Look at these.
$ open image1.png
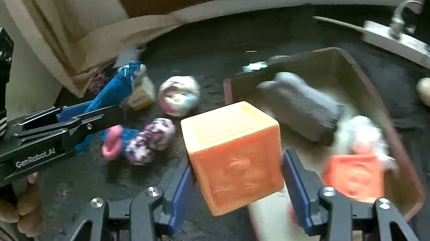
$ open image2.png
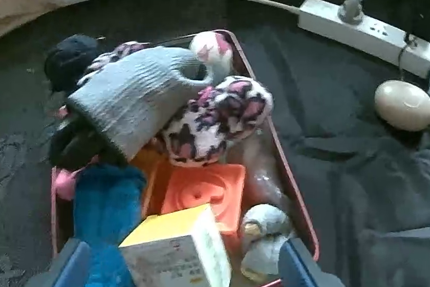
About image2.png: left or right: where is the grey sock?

left

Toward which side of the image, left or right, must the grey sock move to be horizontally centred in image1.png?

left

